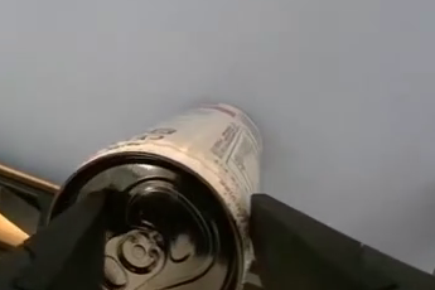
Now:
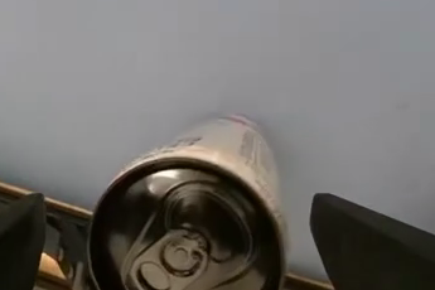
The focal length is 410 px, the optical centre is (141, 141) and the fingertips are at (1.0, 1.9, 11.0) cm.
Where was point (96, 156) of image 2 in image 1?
[81, 137]
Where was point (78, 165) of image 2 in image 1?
[63, 145]
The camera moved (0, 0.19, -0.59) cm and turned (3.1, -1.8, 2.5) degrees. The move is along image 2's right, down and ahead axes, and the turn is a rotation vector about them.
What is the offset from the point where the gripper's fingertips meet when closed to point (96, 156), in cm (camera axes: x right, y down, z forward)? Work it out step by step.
Same point in image 1: (81, 137)
Lens distortion: small
Without the rotation = (81, 137) rotated by (-3.1, 1.8, -2.5) degrees = (94, 161)
Shift in y = 161 − 156 = 5 px, too small to triangulate
Estimated depth ≈ 25.2 cm
Right of the camera = (x − centre x) × depth / focal length = (96 − 141) × 25.2 / 410 = -2.8 cm
Down from the camera = (y − centre y) × depth / focal length = (156 − 141) × 25.2 / 410 = 0.9 cm
Offset = (right, down, depth) − fingertips = (-2.8, 0.9, 25.2) − (1.0, 1.9, 11.0) = (-3.8, -1.0, 14.2) cm
Between the fingers? no
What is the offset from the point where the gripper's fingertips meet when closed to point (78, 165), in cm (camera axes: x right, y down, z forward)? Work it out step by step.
Same point in image 1: (63, 145)
Lens distortion: small
Without the rotation = (63, 145) rotated by (-3.1, 1.8, -2.5) degrees = (77, 170)
Shift in y = 170 − 165 = 5 px, too small to triangulate
Estimated depth ≈ 25.6 cm
Right of the camera = (x − centre x) × depth / focal length = (78 − 141) × 25.6 / 410 = -3.9 cm
Down from the camera = (y − centre y) × depth / focal length = (165 − 141) × 25.6 / 410 = 1.5 cm
Offset = (right, down, depth) − fingertips = (-3.9, 1.5, 25.6) − (1.0, 1.9, 11.0) = (-4.9, -0.4, 14.6) cm
Between the fingers? no
